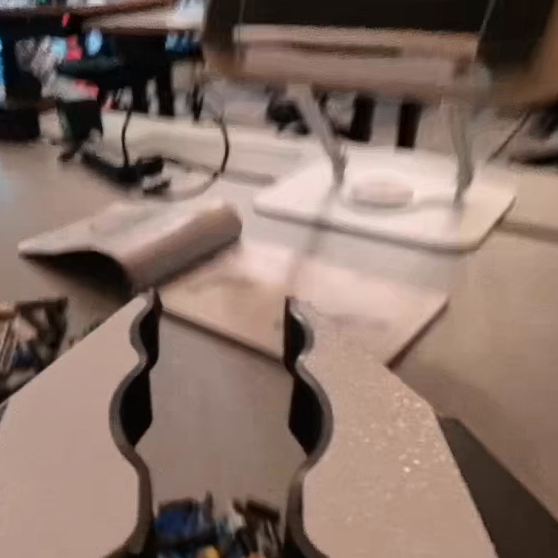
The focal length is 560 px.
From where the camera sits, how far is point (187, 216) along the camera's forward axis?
46.6cm

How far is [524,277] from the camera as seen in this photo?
0.44 meters

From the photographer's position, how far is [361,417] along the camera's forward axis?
92 millimetres

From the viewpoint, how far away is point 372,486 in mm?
78

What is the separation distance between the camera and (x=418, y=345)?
1.190ft

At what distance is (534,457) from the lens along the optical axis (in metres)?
0.28
